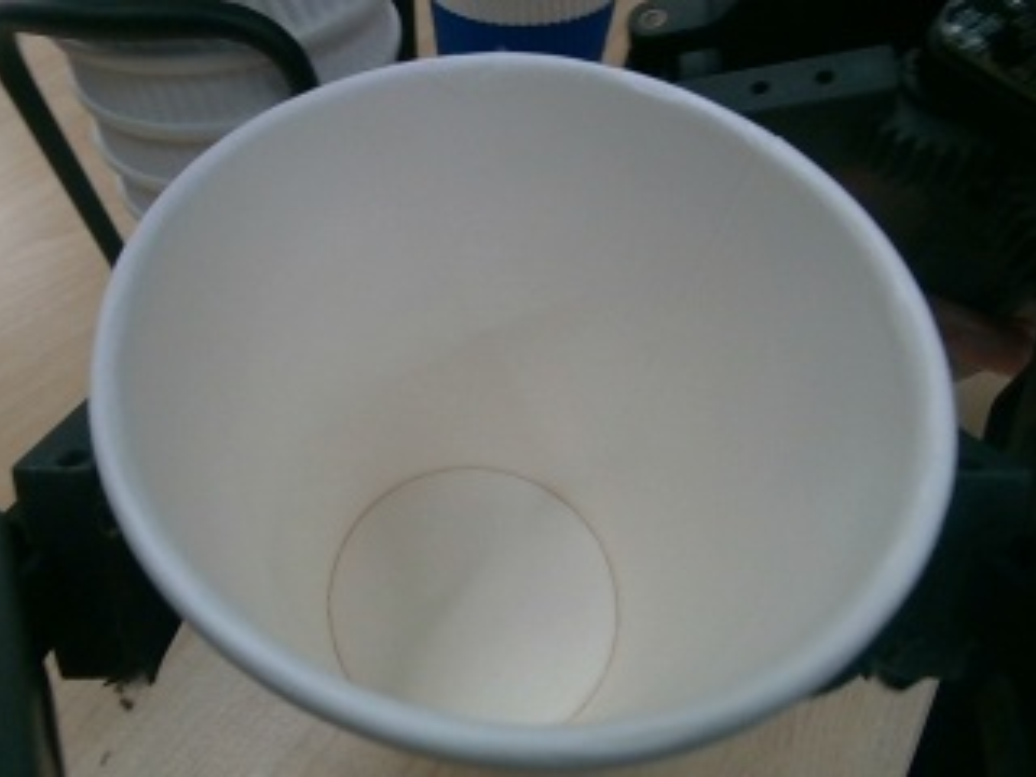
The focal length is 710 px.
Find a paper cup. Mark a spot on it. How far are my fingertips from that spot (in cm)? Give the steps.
Where the fingertips would meet: pixel (503, 401), depth ≈ 11.2 cm
Paper cup: pixel (522, 419), depth ≈ 12.3 cm
Ahead = object depth - fingertip depth = 12.3 - 11.2 = 1.1 cm
Right of the fingertips ≈ 0.4 cm
Down from the fingertips ≈ 0.3 cm
Distance = sqrt(ahead^2 + right^2 + down^2) = sqrt(1.1^2 + 0.4^2 + 0.3^2) = 1.2 cm
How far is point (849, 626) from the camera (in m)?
0.05
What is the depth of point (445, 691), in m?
0.11
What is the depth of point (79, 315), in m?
0.26
